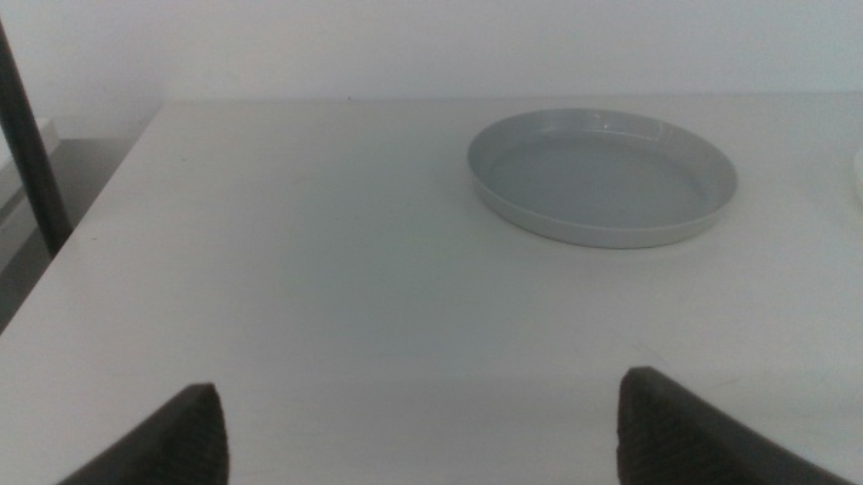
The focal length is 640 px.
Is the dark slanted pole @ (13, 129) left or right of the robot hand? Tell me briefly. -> Easy: left.
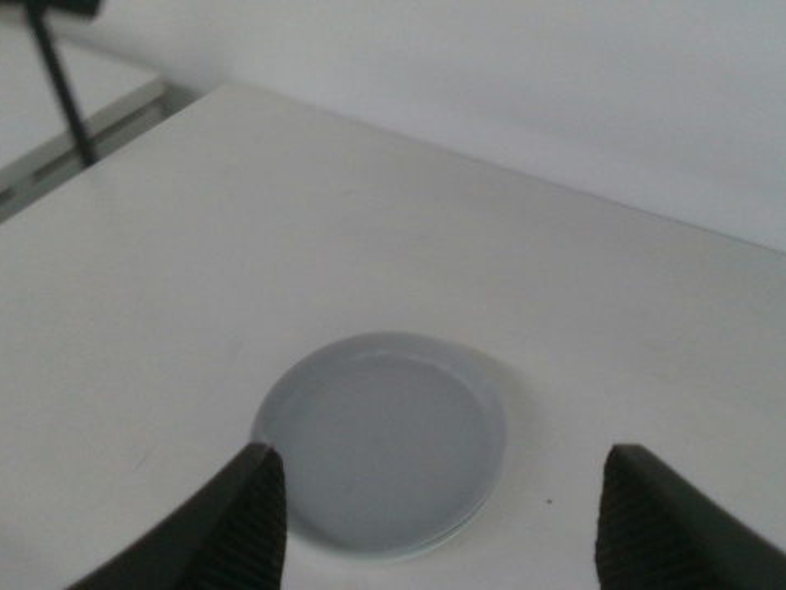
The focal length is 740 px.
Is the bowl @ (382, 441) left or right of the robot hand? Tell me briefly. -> Easy: left.
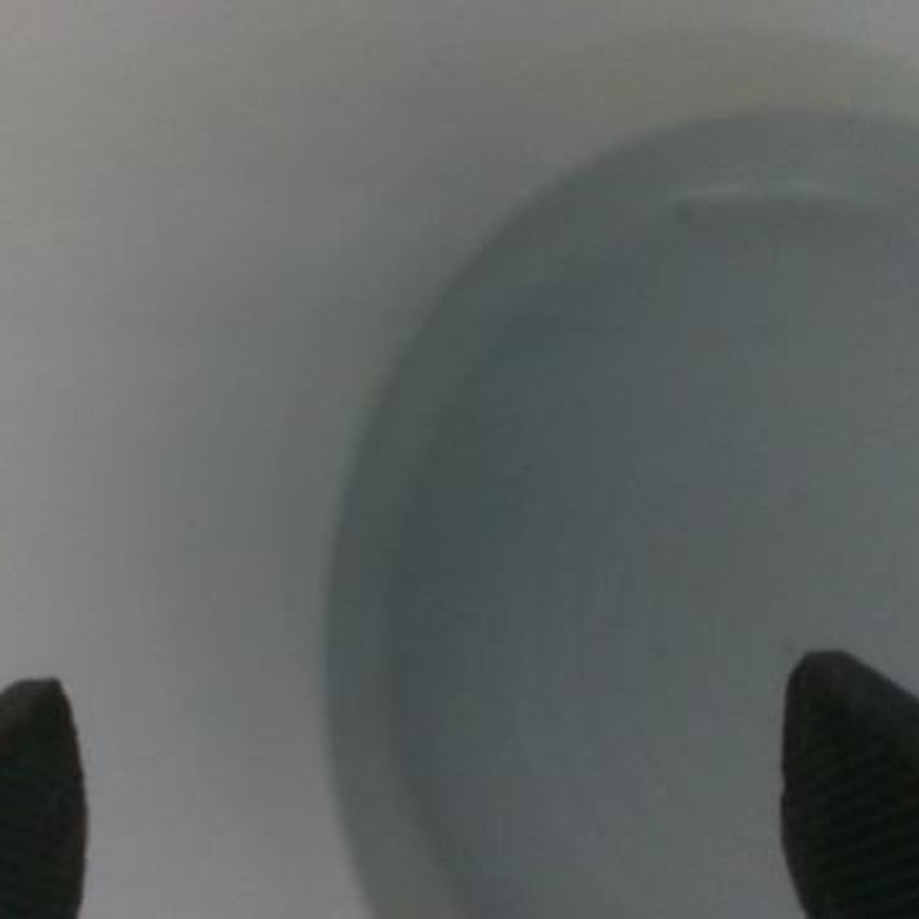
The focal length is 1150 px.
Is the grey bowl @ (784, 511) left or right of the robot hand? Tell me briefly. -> Easy: right.
